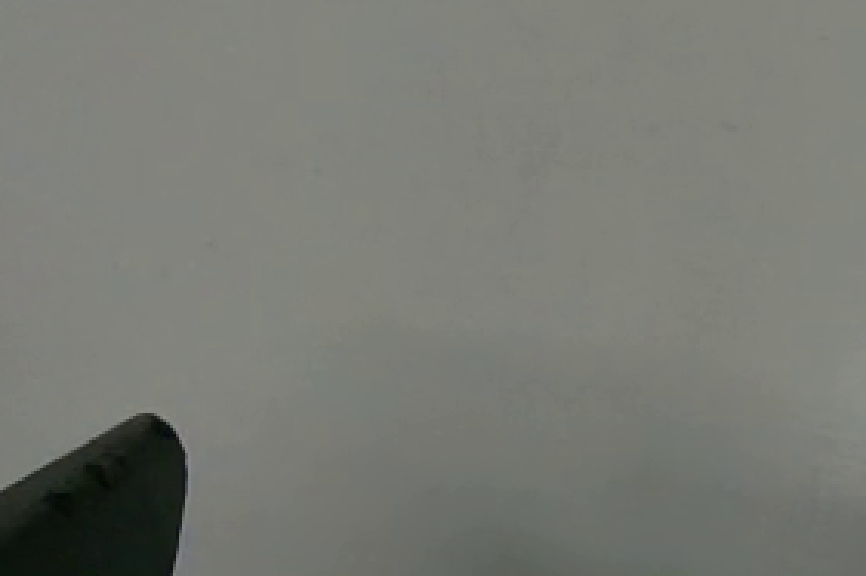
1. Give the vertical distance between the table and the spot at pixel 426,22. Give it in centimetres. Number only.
0.0
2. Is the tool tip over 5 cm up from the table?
Yes.
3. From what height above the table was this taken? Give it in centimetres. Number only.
27.8
